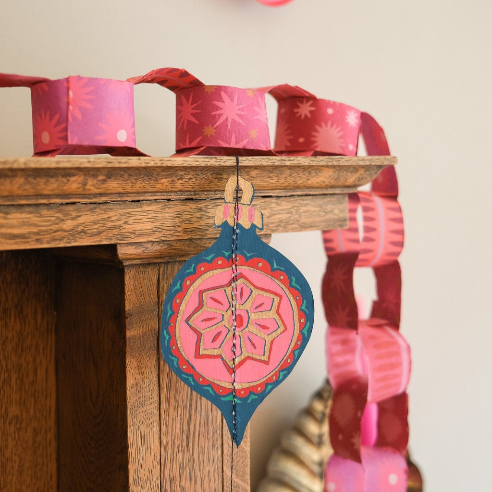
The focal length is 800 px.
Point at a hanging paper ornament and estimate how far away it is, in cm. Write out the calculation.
Position in the image: (236, 313)
Edges: (233, 439), (245, 180)
Size in pixels = √((245 − 233)² + (439 − 180)²) = 259 px
Physical size ≈ 12.6 cm
Depth = focal length × physical size / size in pixels = 800 × 12.6 / 259 = 38.9 cm
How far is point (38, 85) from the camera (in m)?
0.38
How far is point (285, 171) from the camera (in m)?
0.40
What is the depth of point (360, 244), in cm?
48.7
